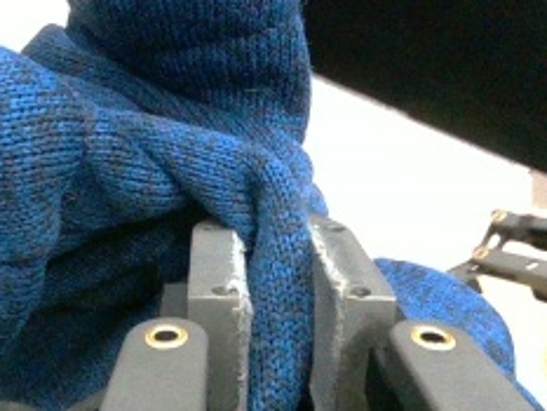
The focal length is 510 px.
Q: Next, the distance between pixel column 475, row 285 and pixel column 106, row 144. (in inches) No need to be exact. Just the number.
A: 9
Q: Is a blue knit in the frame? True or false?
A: true
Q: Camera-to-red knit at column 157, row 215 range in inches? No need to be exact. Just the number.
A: not visible
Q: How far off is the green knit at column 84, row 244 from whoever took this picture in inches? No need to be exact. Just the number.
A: no green knit visible
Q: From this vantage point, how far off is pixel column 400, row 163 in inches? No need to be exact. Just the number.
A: 15
